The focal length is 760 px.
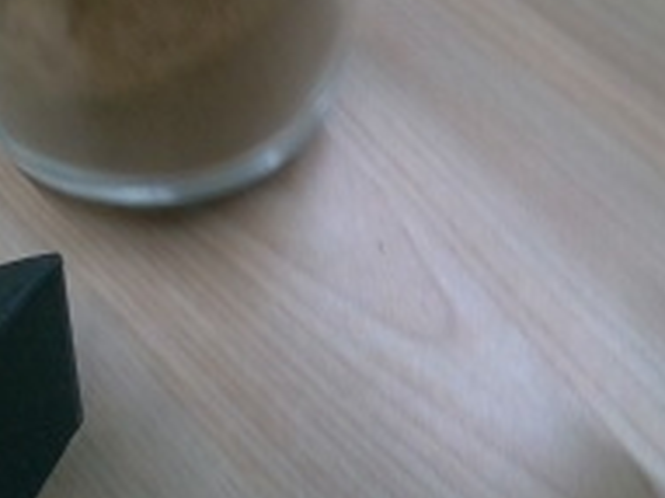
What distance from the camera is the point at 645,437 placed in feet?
0.397

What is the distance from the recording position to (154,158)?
12.1 centimetres

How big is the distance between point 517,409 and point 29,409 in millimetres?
74

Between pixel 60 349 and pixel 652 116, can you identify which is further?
pixel 652 116

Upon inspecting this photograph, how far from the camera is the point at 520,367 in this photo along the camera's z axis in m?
0.124

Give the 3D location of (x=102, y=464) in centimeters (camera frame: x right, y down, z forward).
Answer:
(-3.2, 3.0, 10.9)

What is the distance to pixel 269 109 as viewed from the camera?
0.122 meters

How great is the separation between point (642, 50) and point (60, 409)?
0.141 m

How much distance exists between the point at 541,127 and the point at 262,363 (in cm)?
7.4

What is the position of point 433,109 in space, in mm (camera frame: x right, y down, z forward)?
(20, -28, 148)

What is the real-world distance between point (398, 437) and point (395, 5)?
93mm

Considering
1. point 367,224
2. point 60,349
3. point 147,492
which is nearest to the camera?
point 60,349

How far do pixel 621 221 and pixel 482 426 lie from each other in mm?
51

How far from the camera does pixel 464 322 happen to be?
4.99 inches

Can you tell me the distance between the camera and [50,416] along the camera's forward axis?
0.083m

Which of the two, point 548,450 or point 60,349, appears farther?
point 548,450

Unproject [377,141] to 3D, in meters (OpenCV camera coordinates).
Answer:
(0.009, -0.020, 0.143)

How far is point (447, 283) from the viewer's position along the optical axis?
0.426 ft

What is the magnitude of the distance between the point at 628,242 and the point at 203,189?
0.256 feet

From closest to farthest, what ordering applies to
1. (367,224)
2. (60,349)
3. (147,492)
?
(60,349)
(147,492)
(367,224)

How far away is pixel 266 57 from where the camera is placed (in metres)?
0.112

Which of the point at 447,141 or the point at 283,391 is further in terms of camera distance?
the point at 447,141

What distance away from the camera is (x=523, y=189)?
14.2 centimetres
